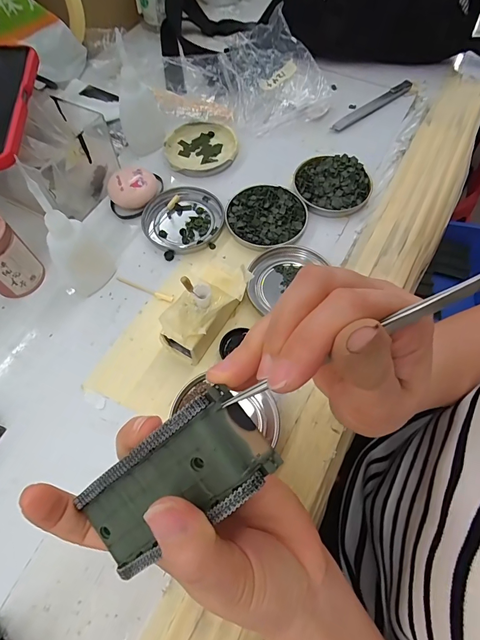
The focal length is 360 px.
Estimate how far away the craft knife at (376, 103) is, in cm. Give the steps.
Edges: (331, 130), (411, 83)
Physical size parallel to the image plane ≈ 11.2 cm
Apparent size = √((411 − 331)² + (130 − 83)²) = 93 px
Depth = focal length × physical size ÷ apparent size = 360 × 11.2 ÷ 93 = 43.4 cm
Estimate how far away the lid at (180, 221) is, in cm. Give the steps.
Edges: (141, 220), (224, 220)
Physical size parallel to the image plane ≈ 8.3 cm
Apparent size = 224 − 141 = 83 px
Depth = focal length × physical size ÷ apparent size = 360 × 8.3 ÷ 83 = 36.0 cm
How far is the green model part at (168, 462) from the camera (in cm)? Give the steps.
Edges: (104, 545), (253, 422)
Physical size parallel to the image plane ≈ 8.3 cm
Apparent size = √((253 − 104)² + (545 − 422)²) = 193 px
Depth = focal length × physical size ÷ apparent size = 360 × 8.3 ÷ 193 = 15.5 cm
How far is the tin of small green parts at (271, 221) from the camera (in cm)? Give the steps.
Edges: (225, 216), (307, 216)
Physical size parallel to the image plane ≈ 8.1 cm
Apparent size = 307 − 225 = 82 px
Depth = focal length × physical size ÷ apparent size = 360 × 8.1 ÷ 82 = 35.6 cm
